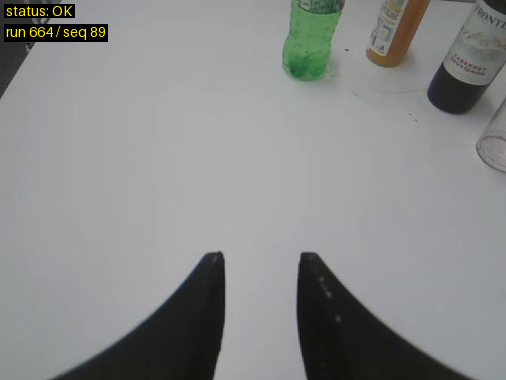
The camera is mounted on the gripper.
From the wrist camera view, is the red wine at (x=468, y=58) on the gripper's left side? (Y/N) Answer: N
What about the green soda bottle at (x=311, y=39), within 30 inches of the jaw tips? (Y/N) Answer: Y
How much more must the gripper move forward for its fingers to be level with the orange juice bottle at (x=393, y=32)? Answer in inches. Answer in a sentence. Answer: Looking down the gripper's axis, the fingertips are behind the orange juice bottle at (x=393, y=32) by 15.3 inches.
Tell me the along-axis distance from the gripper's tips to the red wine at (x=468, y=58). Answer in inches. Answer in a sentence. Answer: Counting only the direction the gripper points, the red wine at (x=468, y=58) is ahead of the jaw tips by 12.2 inches.
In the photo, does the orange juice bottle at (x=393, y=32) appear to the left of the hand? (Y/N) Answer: N
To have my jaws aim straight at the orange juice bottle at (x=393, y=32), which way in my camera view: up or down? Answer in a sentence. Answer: As shown by the wrist cam, the gripper reaches the orange juice bottle at (x=393, y=32) in aim by moving up.
